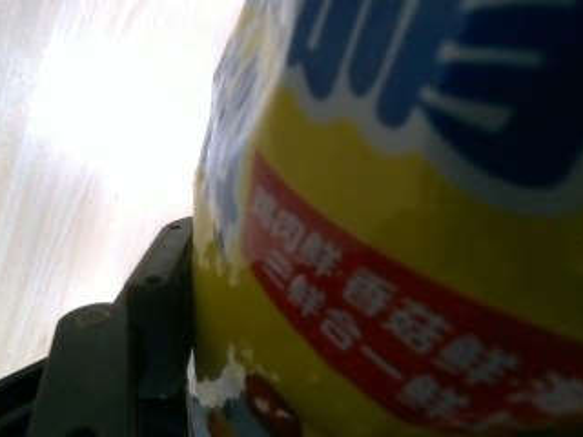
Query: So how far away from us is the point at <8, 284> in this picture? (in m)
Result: I'd say 0.165 m.
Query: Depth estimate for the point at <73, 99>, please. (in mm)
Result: It's roughly 189 mm from the lens.
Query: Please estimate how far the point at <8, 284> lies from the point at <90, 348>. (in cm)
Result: ~13.6 cm
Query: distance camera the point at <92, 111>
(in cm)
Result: It's about 20.7 cm away.
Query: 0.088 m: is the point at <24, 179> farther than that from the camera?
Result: yes
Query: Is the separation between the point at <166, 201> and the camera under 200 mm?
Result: no
